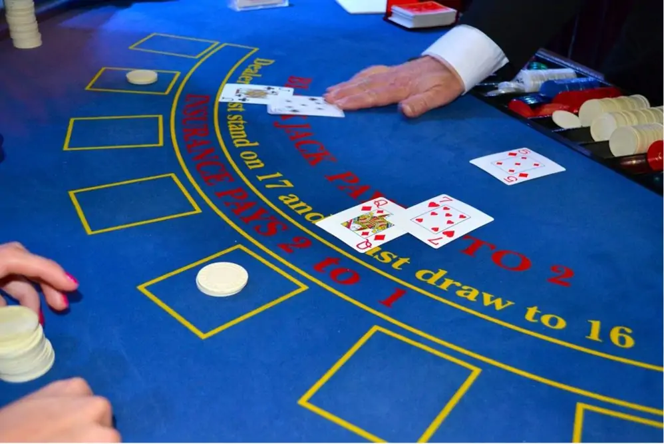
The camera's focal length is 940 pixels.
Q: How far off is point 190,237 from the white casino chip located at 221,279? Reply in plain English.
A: About 6.7 centimeters apart.
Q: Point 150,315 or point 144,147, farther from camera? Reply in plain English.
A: That's point 144,147.
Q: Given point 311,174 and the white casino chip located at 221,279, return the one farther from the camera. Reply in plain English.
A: Point 311,174 is further.
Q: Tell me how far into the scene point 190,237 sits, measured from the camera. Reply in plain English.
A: It's 75.8 centimeters away.
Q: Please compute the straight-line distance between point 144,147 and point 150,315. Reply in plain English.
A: Approximately 24.9 centimeters.
